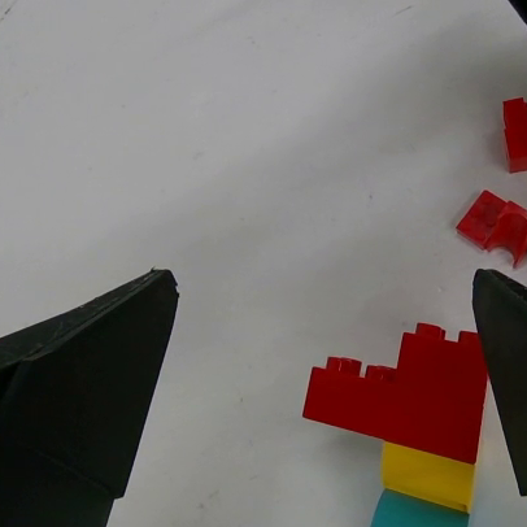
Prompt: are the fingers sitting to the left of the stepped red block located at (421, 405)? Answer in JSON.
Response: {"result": true}

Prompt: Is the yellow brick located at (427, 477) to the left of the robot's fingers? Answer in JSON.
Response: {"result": false}

